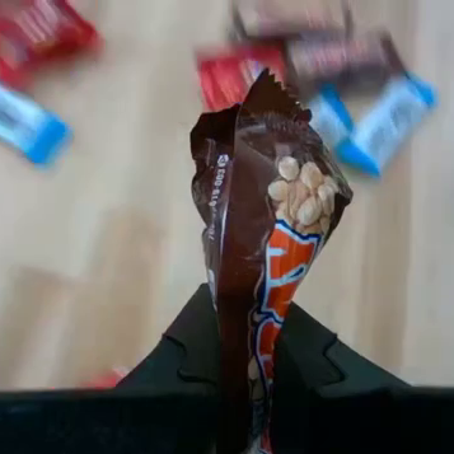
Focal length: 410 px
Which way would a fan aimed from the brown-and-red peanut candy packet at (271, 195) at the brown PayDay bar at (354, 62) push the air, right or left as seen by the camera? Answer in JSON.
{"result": "right"}

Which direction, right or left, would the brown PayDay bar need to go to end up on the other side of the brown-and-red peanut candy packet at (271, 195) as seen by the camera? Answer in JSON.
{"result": "left"}

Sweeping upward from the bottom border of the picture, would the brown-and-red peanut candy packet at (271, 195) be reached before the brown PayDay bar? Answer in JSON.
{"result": "yes"}

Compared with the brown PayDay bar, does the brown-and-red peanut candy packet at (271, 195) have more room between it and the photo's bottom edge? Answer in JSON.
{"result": "no"}

